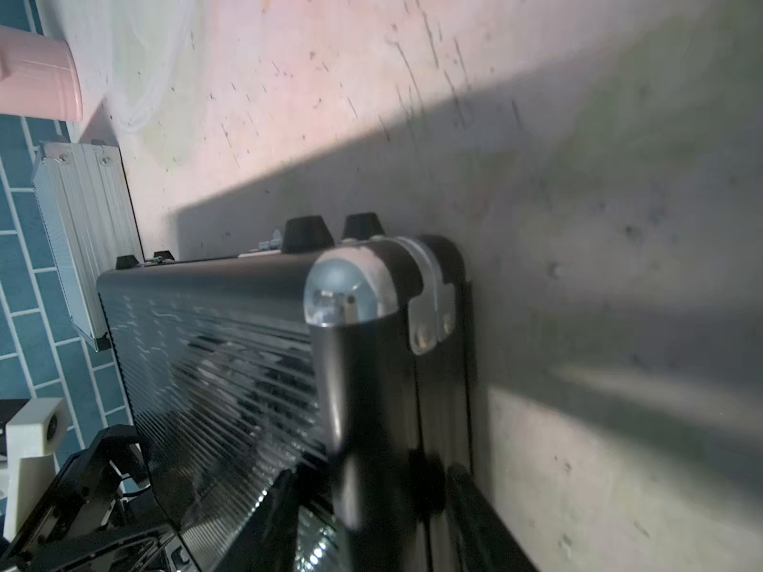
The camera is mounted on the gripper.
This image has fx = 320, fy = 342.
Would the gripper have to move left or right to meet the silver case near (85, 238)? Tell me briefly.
Left, that's it.
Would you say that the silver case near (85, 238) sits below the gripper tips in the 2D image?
No.
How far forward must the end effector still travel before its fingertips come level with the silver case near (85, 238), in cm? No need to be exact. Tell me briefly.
26 cm along the approach axis.
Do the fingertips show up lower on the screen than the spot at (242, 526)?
No.
